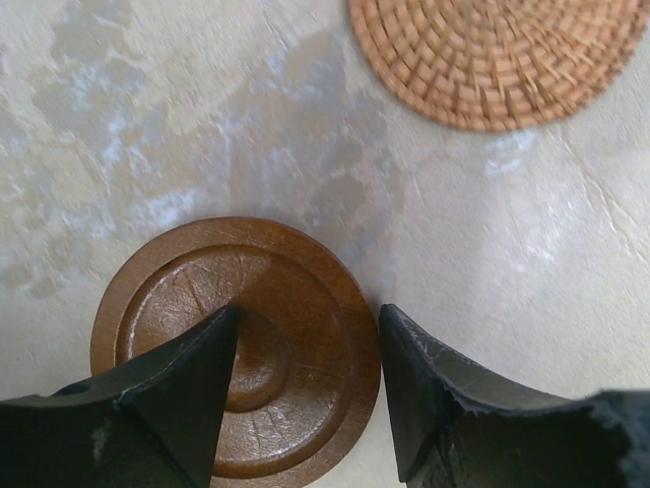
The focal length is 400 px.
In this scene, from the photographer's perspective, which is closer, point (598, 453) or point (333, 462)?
point (598, 453)

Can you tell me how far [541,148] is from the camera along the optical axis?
147 mm

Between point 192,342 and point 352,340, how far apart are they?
62 millimetres

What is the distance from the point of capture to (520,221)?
150mm

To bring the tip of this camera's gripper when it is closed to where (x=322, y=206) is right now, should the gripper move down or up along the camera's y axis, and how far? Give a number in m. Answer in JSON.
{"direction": "up", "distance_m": 0.040}

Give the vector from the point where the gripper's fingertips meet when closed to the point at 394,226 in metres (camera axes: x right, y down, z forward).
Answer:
(0.033, -0.033, 0.003)

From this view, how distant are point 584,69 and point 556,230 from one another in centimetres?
5.8

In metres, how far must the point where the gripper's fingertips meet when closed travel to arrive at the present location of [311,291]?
0.010

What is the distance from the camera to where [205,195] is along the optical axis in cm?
15.2

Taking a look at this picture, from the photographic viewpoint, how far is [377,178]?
5.89 inches

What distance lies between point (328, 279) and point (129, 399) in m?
0.085

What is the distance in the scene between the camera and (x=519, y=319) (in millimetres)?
154

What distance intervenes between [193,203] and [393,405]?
4.01 inches

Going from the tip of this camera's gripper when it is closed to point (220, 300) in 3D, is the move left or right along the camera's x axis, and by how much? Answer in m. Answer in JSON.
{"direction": "left", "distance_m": 0.032}

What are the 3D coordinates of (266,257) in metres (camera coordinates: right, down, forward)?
(-0.023, 0.004, 0.144)

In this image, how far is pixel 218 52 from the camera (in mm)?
146

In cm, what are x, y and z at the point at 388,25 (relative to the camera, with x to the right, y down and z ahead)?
(2.1, -7.9, 13.9)

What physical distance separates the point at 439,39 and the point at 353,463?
6.55 inches

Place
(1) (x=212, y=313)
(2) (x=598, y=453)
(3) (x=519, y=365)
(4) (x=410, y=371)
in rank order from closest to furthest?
1. (2) (x=598, y=453)
2. (4) (x=410, y=371)
3. (1) (x=212, y=313)
4. (3) (x=519, y=365)

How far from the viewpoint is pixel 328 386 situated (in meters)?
0.147

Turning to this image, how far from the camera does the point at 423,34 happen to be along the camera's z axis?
0.455ft

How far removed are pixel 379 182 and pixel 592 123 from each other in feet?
0.270

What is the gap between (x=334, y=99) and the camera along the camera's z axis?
147 mm

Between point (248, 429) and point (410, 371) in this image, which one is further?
point (248, 429)

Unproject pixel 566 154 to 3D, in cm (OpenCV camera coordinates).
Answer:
(8.9, -3.5, 14.7)

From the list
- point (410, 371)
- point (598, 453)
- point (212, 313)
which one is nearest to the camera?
point (598, 453)

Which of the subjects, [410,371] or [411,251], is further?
[411,251]
